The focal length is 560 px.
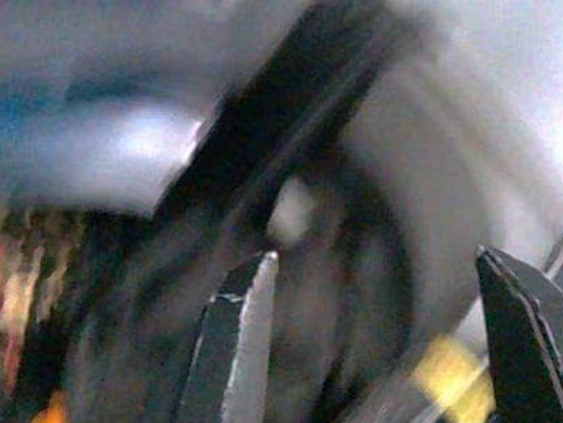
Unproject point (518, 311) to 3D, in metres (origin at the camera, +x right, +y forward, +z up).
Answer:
(0.037, 0.085, -0.016)

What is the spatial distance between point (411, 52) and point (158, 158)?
223 mm

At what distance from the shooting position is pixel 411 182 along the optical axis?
34.7 cm

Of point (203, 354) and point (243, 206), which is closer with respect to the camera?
point (203, 354)

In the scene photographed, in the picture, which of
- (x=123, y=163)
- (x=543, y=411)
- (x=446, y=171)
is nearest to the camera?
(x=543, y=411)

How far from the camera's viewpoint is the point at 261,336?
0.092 metres

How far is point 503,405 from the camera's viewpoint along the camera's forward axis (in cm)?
8.9

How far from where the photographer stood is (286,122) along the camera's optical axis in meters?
0.379

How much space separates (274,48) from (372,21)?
2.96 inches

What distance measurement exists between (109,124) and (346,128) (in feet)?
0.609

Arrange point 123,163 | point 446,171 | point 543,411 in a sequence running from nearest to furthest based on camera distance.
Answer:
1. point 543,411
2. point 446,171
3. point 123,163

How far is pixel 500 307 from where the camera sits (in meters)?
0.092

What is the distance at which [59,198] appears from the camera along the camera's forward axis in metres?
0.464

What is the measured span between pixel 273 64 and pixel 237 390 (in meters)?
0.338

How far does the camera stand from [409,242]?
34.0 centimetres

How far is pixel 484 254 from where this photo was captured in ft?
0.332

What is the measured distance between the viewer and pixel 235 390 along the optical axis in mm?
75

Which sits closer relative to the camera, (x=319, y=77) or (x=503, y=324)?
(x=503, y=324)

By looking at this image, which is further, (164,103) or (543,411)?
(164,103)

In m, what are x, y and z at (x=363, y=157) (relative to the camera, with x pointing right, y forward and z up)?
(0.055, 0.369, 0.036)

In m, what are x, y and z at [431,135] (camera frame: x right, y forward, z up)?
(0.093, 0.339, 0.047)

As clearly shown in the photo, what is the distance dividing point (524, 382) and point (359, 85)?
30.1 centimetres

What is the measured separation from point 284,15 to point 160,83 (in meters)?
0.105
